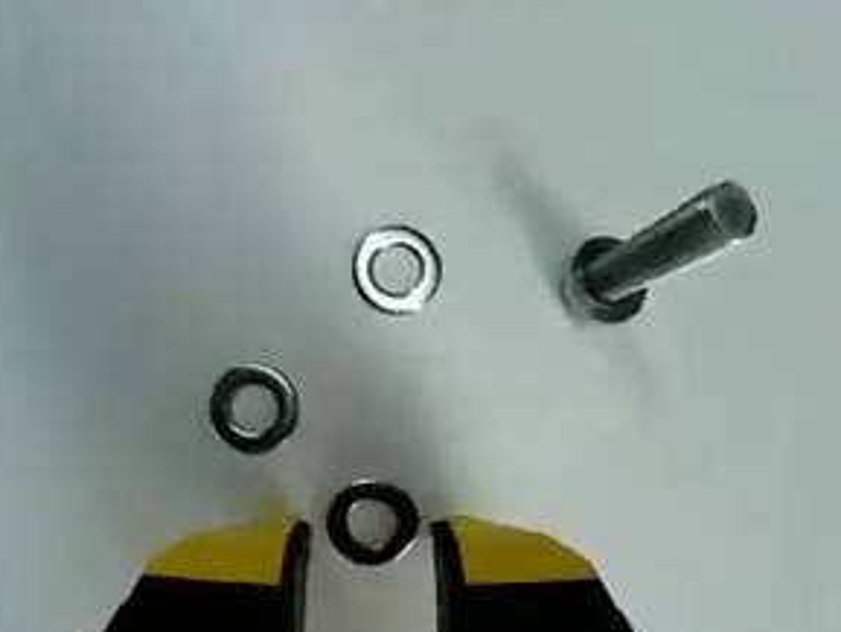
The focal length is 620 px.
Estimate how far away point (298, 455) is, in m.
0.127
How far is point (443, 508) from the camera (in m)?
0.123
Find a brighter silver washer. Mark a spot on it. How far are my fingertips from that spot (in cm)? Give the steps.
Where the fingertips would meet: at (395, 506), depth ~ 12.8 cm
Brighter silver washer: at (400, 298), depth ~ 13.3 cm
Forward = object depth - fingertip depth = 13.3 - 12.8 = 0.5 cm
Right of the fingertips ~ 0.1 cm
Down from the fingertips ~ -4.6 cm
Distance = sqrt(forward**2 + right**2 + down**2) = sqrt(0.5**2 + 0.1**2 + (-4.6)**2) = 4.6 cm
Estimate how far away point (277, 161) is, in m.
0.142
